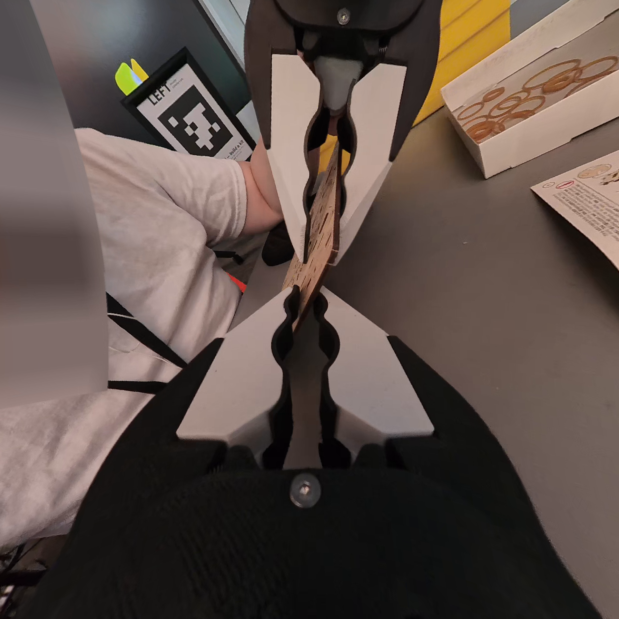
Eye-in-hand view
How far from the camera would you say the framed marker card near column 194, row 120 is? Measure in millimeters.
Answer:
The framed marker card near column 194, row 120 lies at roughly 749 millimetres from the camera.
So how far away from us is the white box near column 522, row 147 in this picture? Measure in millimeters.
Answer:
The range from the camera to the white box near column 522, row 147 is 209 millimetres.
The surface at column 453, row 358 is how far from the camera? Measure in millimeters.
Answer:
The distance between the lens and the surface at column 453, row 358 is 158 millimetres.
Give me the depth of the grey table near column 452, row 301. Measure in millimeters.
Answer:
The z-distance from the camera to the grey table near column 452, row 301 is 181 millimetres.
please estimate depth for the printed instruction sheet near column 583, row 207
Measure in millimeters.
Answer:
The distance from the camera to the printed instruction sheet near column 583, row 207 comes out to 156 millimetres.
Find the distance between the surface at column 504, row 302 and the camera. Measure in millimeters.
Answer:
The z-distance from the camera to the surface at column 504, row 302 is 160 millimetres.
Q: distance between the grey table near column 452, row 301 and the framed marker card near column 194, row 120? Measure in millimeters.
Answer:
Straight-line distance, the grey table near column 452, row 301 to the framed marker card near column 194, row 120: 893 millimetres.
